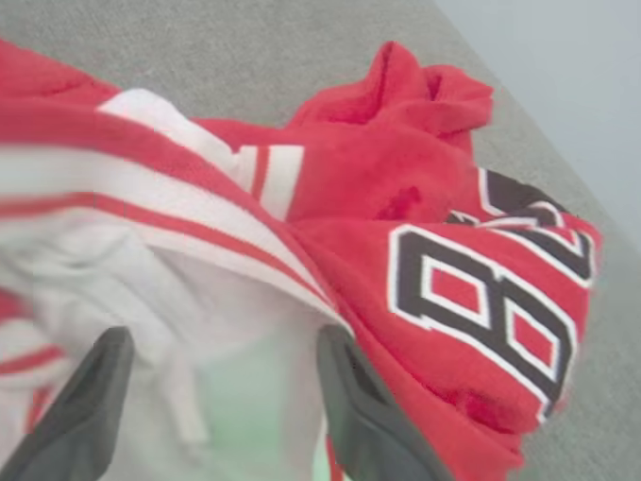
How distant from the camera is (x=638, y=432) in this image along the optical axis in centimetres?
21.5

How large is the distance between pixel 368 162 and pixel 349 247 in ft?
0.103

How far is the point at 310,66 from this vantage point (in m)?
0.228

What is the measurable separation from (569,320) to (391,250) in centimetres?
5.3

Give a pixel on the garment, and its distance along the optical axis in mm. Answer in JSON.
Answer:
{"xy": [460, 298], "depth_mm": 125}

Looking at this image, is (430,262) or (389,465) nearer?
(389,465)

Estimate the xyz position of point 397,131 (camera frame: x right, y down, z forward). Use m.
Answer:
(0.022, -0.032, 0.149)

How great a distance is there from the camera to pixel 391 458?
0.076m

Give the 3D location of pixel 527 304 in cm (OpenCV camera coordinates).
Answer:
(5.1, 1.7, 13.2)

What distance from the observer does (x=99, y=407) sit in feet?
0.246

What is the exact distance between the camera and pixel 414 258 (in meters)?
0.126

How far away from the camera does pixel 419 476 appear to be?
73mm

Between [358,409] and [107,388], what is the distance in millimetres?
46

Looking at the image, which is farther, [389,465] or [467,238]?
[467,238]

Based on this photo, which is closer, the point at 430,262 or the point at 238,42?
the point at 430,262

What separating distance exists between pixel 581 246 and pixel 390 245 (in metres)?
0.059

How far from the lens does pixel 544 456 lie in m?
0.191

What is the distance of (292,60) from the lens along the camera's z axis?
225mm
